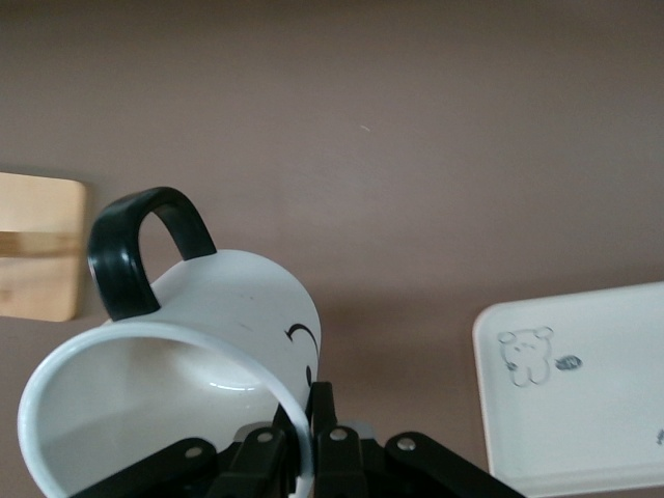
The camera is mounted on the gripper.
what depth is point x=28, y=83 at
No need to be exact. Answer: roughly 45 centimeters
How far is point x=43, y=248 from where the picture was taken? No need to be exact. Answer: roughly 44 centimeters
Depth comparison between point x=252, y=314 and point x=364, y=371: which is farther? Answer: point x=364, y=371
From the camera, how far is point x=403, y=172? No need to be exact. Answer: roughly 44 centimeters
